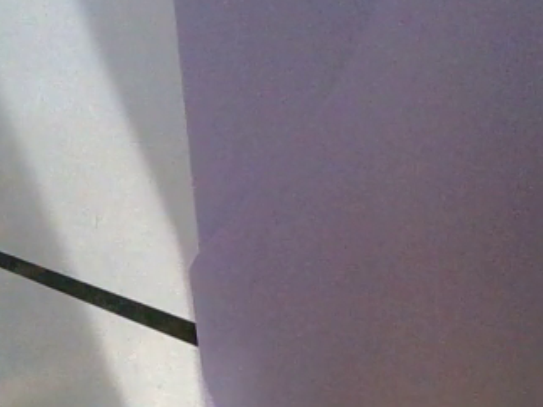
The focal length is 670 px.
For my depth test, please say which of the paper @ (459,187) and the spot at pixel (76,7) is the farther object.
the spot at pixel (76,7)
For my depth test, please say which of the spot at pixel (46,369) and the spot at pixel (318,142) is the farther object.
the spot at pixel (46,369)
Distance, the paper @ (459,187) to the spot at pixel (318,142), in cm? A rough figure will do.
2 centimetres
Work out how far the spot at pixel (521,182) is from the spot at pixel (76,7). Give it in cm. A rough figure will do.
7 centimetres
Depth estimate for the spot at pixel (352,169), please. Give it in cm. A rough figure will do.
7 centimetres
